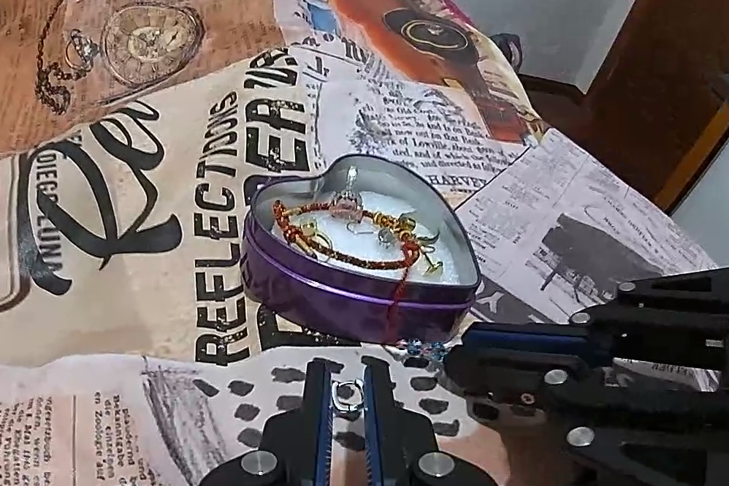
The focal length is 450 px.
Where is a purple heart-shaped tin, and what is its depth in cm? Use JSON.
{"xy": [349, 298], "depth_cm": 16.9}
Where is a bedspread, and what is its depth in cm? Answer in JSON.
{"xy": [58, 246], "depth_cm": 20.0}
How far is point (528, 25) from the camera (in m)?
1.67
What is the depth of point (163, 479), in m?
0.13
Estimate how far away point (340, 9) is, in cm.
63.2
